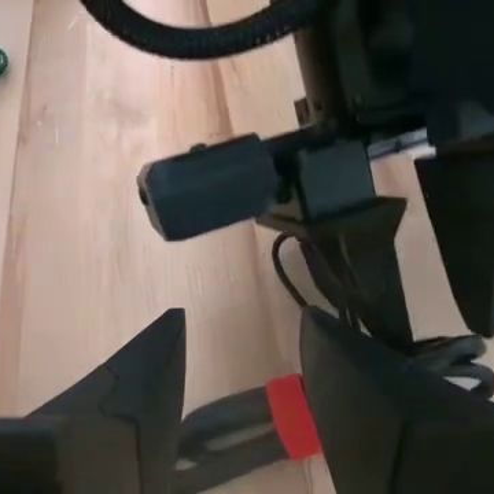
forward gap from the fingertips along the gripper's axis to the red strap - 3.5 cm
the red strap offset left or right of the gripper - Right by 2.1 cm
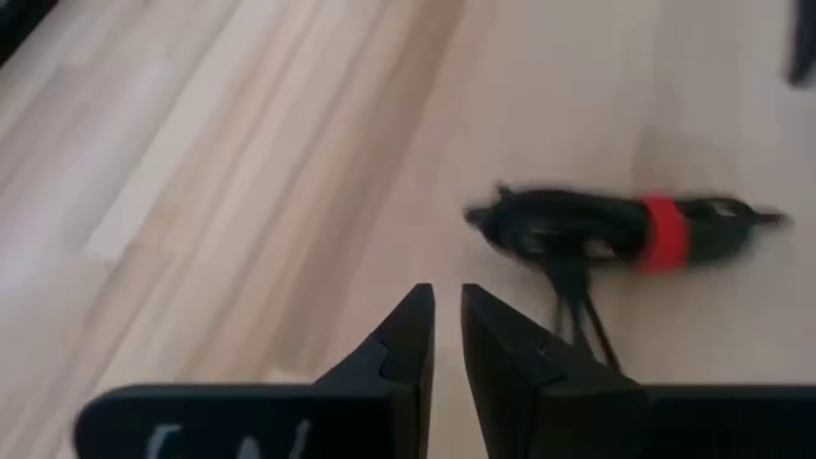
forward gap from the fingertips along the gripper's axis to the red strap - 4.5 cm
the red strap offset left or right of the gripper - Right by 8.5 cm
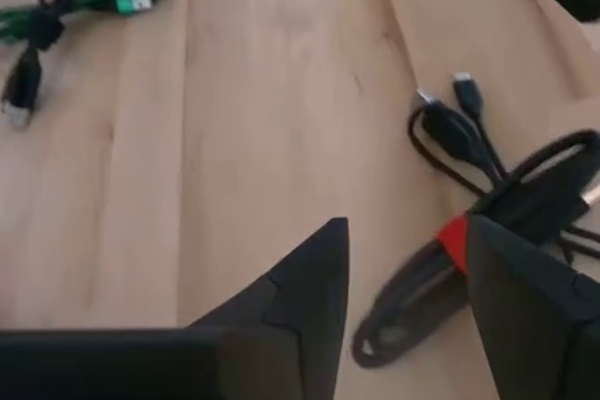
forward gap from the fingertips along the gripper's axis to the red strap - 5.5 cm
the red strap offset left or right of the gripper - Right by 2.1 cm
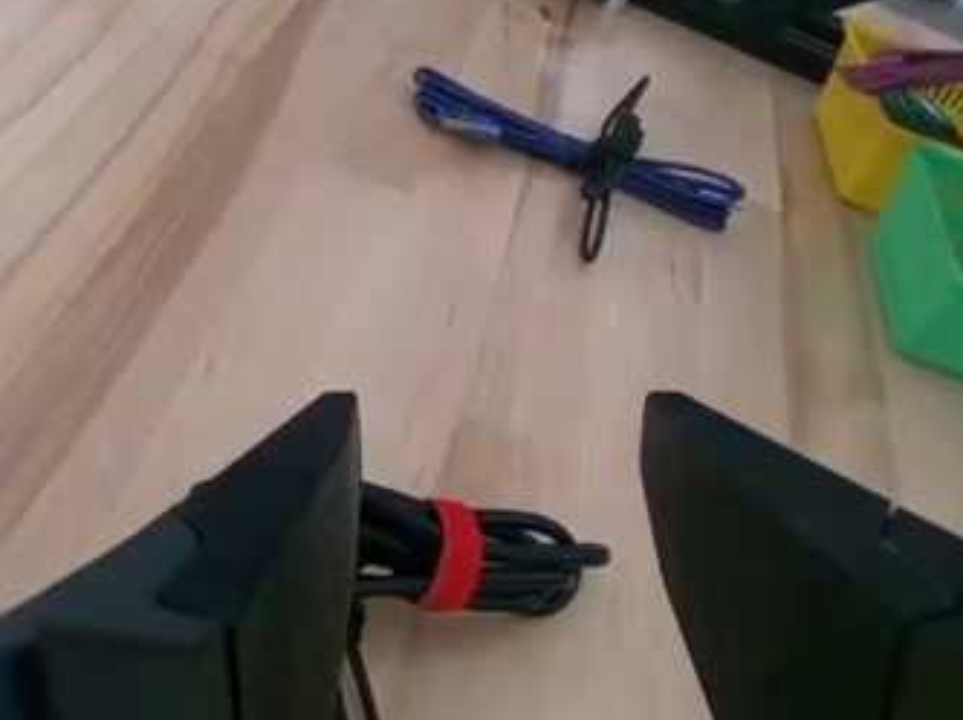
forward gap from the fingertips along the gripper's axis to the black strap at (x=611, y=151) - 35.2 cm
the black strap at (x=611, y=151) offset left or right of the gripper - Right by 8.0 cm
